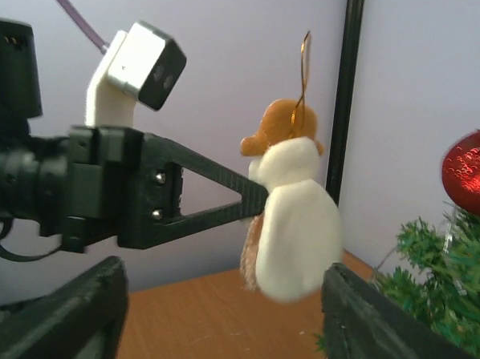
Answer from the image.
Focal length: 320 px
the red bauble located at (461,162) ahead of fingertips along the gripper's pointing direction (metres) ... 0.081
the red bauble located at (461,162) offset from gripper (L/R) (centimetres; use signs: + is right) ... 12.5
